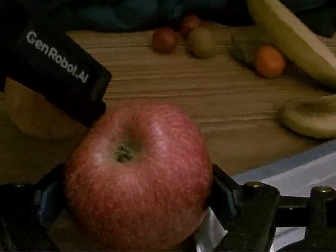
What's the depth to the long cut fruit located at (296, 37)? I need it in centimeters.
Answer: Depth: 23.8 centimeters.
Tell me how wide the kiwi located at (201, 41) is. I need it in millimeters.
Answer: Maybe 27 millimeters.
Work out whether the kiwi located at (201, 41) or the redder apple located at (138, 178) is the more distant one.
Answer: The kiwi lies farther out.
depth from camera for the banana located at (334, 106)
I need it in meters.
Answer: The depth is 0.202 meters.
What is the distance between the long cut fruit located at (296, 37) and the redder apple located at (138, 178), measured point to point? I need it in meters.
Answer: 0.206 meters or so.
